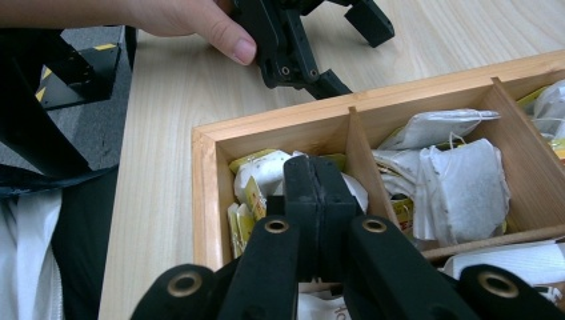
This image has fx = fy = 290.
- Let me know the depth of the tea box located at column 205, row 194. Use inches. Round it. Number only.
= 5
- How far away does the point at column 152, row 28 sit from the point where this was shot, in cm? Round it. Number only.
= 22
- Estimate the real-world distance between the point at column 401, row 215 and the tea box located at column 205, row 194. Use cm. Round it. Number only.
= 9
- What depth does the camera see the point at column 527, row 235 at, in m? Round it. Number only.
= 0.11
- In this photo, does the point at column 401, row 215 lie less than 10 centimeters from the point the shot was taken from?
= no
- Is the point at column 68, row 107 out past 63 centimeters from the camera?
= yes
